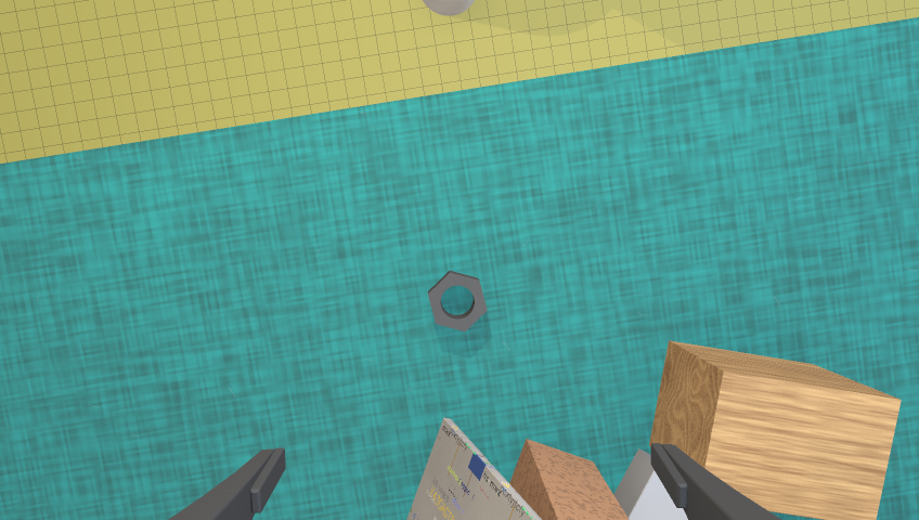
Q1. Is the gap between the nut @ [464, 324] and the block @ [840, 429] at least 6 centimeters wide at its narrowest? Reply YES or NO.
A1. YES.

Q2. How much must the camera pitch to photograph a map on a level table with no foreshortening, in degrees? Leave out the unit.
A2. 4

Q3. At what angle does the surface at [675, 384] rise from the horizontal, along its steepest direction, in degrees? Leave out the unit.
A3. 90

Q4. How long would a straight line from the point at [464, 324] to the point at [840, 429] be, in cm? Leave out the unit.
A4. 21

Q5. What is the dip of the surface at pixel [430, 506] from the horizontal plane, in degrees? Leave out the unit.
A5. 69

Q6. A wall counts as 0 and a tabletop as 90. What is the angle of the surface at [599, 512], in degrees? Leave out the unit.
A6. 0

